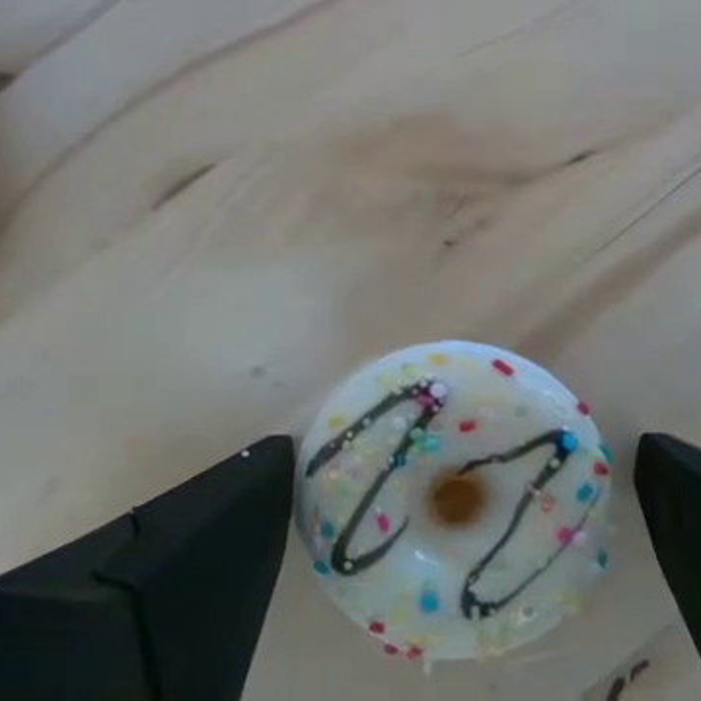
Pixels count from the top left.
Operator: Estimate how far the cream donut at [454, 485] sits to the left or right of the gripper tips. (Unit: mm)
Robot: 4 mm to the left
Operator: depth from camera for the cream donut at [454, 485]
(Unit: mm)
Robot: 89 mm
